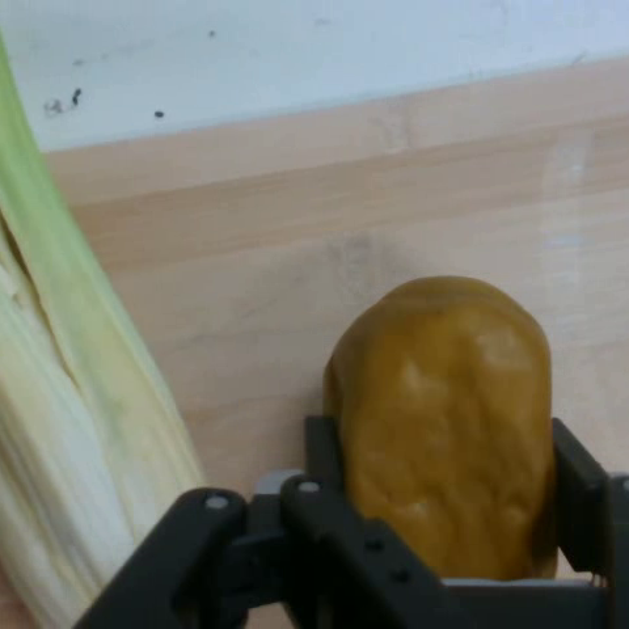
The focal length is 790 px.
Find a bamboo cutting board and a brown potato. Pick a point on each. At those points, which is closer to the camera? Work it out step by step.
Bamboo cutting board: pixel (275, 223), depth ≈ 25.5 cm
Brown potato: pixel (446, 408), depth ≈ 15.1 cm
Compare the depths: 15.1 < 25.5
Closer to the camera: brown potato
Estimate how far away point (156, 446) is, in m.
0.21
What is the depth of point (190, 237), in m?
0.26
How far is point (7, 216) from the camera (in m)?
0.23
